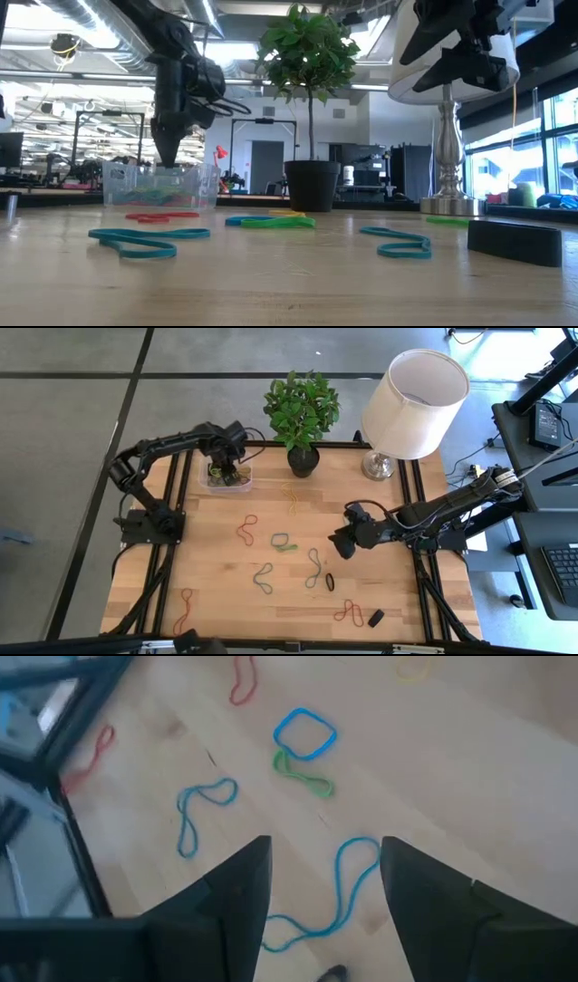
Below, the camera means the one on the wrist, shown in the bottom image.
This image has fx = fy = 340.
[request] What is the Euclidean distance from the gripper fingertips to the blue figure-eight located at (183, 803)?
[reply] 31.7 centimeters
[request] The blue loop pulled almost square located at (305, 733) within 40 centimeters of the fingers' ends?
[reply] yes
